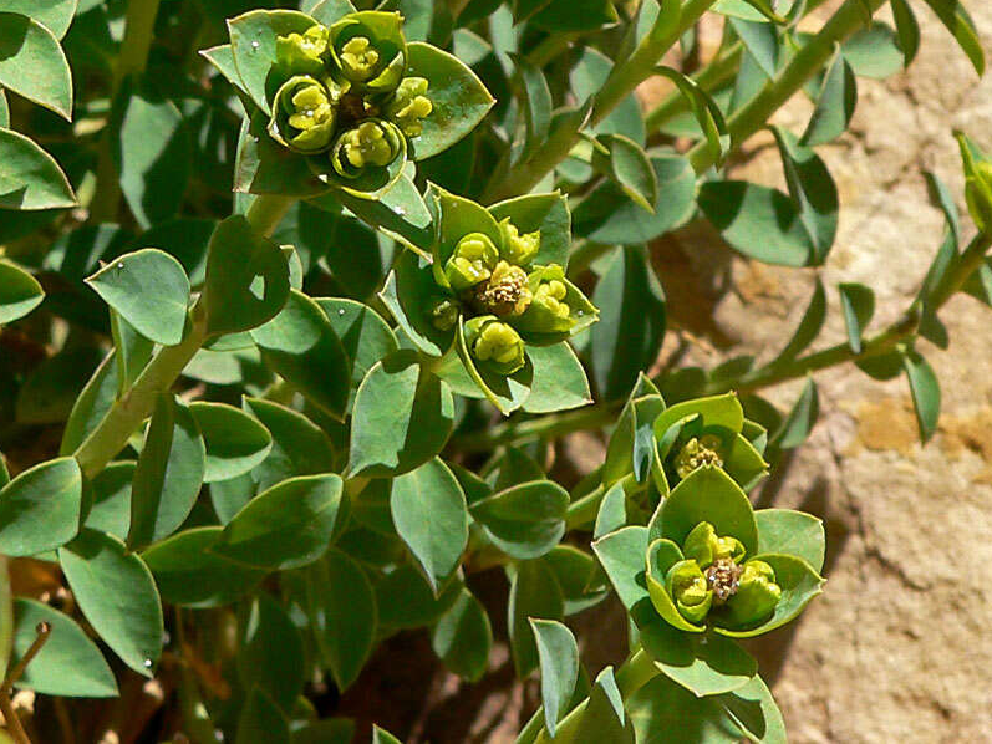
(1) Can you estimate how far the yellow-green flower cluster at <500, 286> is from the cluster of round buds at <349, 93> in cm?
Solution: 3.2
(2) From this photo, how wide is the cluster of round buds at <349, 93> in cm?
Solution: 1.8
